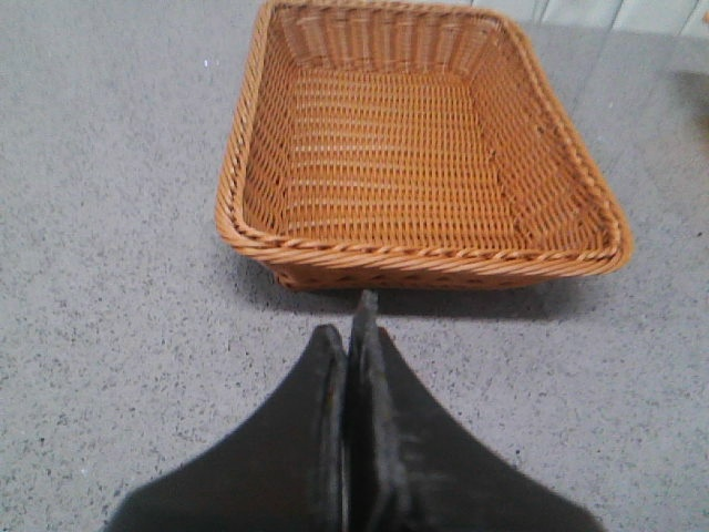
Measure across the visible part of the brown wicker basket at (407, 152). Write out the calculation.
Real span ≈ 24.1 cm
Edge pixels: (228, 144), (583, 144)
Span in pixels = 583 − 228 = 355 px
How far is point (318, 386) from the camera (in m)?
0.092
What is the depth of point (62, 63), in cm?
52.2
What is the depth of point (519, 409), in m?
0.308
